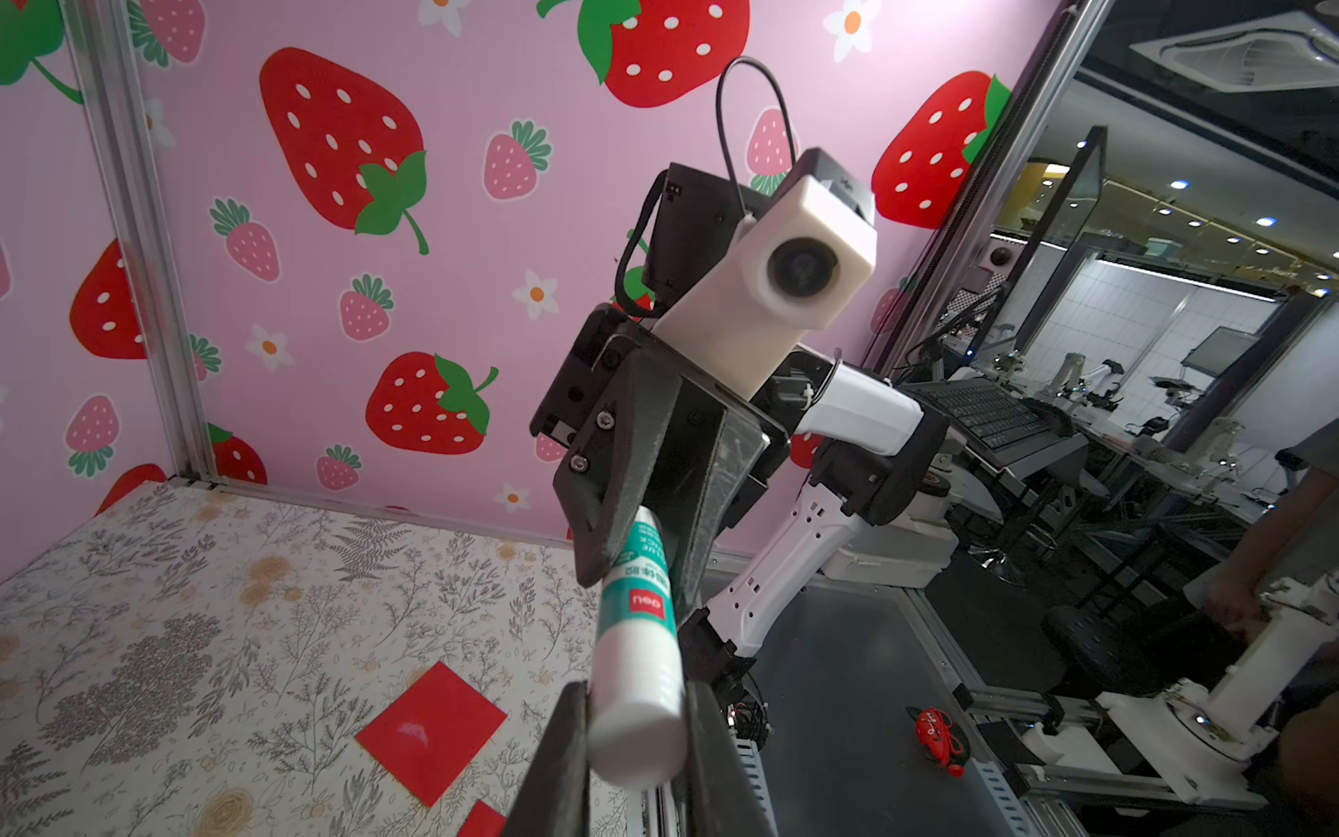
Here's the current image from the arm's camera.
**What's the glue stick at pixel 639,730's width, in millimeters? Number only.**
17

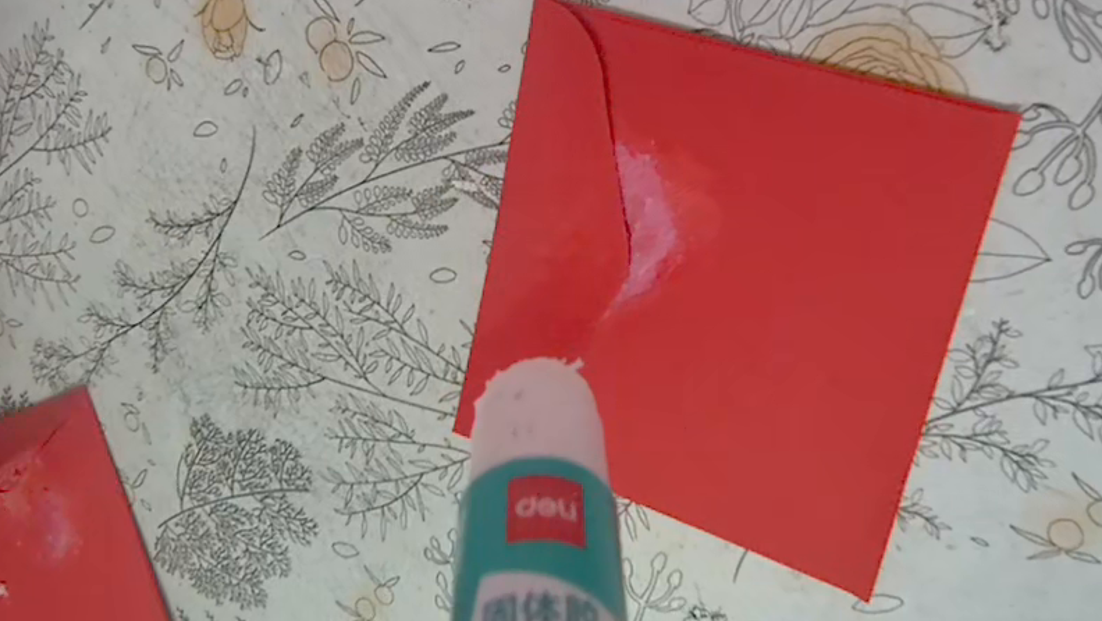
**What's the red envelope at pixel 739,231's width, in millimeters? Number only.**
110

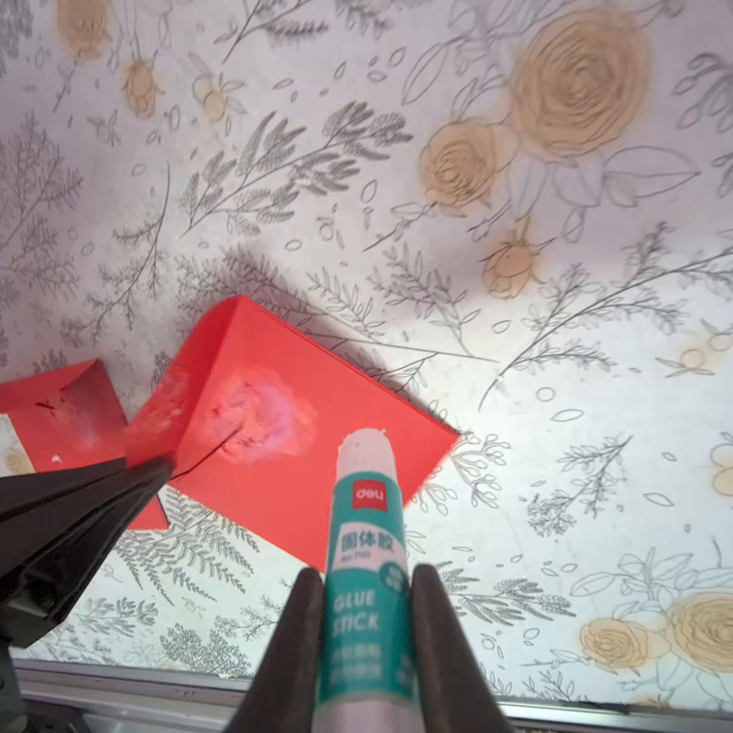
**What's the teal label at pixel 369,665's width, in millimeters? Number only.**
17

